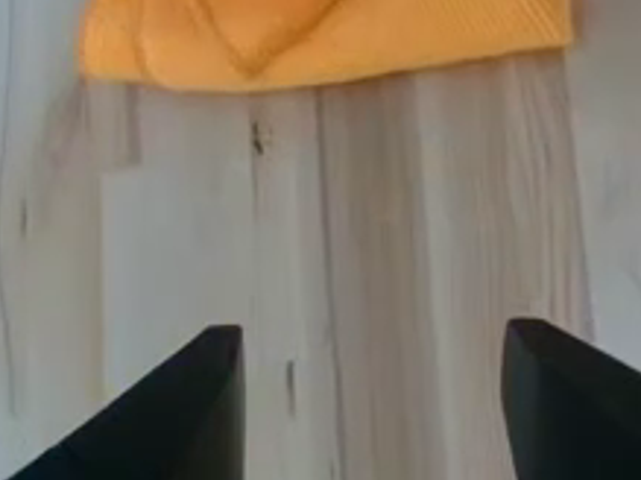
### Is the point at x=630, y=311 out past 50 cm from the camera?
No.

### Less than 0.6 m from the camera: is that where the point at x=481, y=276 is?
Yes.

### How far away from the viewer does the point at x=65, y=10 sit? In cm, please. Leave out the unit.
36.3

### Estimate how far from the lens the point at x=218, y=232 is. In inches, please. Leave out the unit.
12.2

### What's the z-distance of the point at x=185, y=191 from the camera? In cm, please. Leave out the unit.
31.8

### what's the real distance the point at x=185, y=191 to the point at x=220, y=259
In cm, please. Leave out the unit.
2.8

